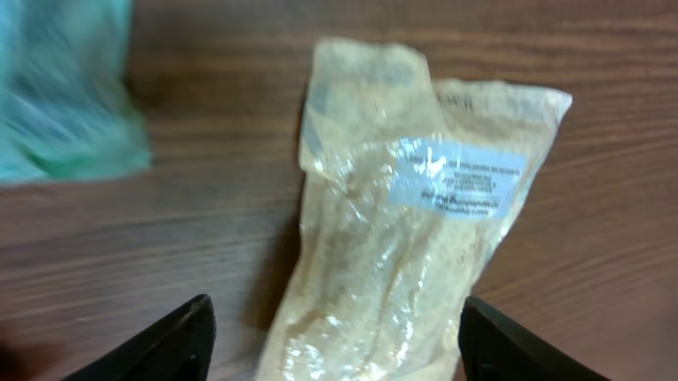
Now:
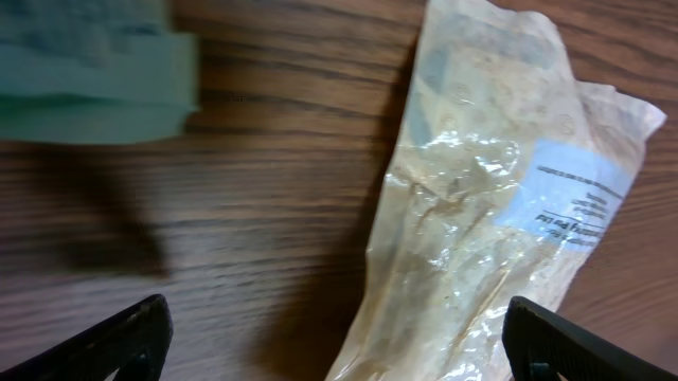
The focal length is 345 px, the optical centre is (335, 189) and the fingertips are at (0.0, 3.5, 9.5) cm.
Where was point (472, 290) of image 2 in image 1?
[391, 255]
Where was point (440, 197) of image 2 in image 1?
[345, 187]
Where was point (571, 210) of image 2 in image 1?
[445, 186]
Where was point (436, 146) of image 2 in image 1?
[328, 153]
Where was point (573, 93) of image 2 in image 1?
[432, 99]
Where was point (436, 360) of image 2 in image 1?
[373, 310]
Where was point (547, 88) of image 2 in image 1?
[408, 99]
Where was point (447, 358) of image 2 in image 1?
[381, 309]
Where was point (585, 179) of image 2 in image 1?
[449, 162]
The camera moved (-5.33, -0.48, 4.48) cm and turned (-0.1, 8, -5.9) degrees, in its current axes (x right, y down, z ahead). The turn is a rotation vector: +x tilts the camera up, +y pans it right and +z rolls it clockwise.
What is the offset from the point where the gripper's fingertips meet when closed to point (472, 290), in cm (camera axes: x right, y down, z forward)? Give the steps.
Match in image 1: (391, 255)
Lens distortion: small
Corrected for the turn = (391, 255) rotated by (0.1, -8, 5.9) degrees = (335, 257)
Shift in x = 335 - 472 = -137 px
Pixels from centre = 335 - 335 = 0 px
Depth = (focal length * move right - pixels from centre * move ahead) / shift = (345 * (-5.33) - 0 * 4.48) / (-137) = (-1838.85 - 0) / (-137) = -1838.85 / (-137) = 13.4 cm
Right of the camera = (x - centre x) * depth / focal length = (472 - 335) * 13.4 / 345 = 5.3 cm
Down from the camera = (y - centre y) * depth / focal length = (290 - 189) * 13.4 / 345 = 3.9 cm
Offset = (right, down, depth) - fingertips = (5.3, 3.9, 13.4) - (0.0, 3.5, 9.5) = (5.3, 0.4, 3.9) cm
If I closed now, would that point be between the fingertips? no
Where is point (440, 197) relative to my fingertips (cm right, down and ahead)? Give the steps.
Match in image 1: (345, 187)
Lens distortion: small
Corrected for the turn = (345, 187) rotated by (0.1, -8, 5.9) degrees = (297, 185)
Shift in x = 297 - 440 = -143 px
Pixels from centre = 297 - 335 = -38 px
Depth = (focal length * move right - pixels from centre * move ahead) / shift = (345 * (-5.33) - (-38) * 4.48) / (-143) = (-1838.85 - (-170.24)) / (-143) = -1668.61 / (-143) = 11.7 cm
Right of the camera = (x - centre x) * depth / focal length = (440 - 335) * 11.7 / 345 = 3.6 cm
Down from the camera = (y - centre y) * depth / focal length = (197 - 189) * 11.7 / 345 = 0.3 cm
Offset = (right, down, depth) - fingertips = (3.6, 0.3, 11.7) - (0.0, 3.5, 9.5) = (3.6, -3.2, 2.2) cm
If I closed now, would that point be between the fingertips? no
